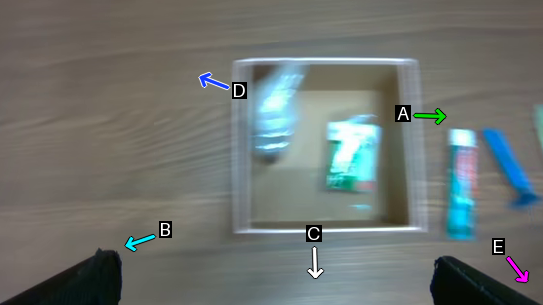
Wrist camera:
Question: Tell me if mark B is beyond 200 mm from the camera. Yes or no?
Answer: Yes

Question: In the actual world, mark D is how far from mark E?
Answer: My estimate is 524 mm.

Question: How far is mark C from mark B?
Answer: I'd say 251 mm.

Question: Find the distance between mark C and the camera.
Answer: Close to 414 mm.

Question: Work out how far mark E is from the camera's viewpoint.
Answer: Estimated at 411 mm.

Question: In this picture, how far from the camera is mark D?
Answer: I'd say 455 mm.

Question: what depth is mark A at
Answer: I'd estimate 445 mm.

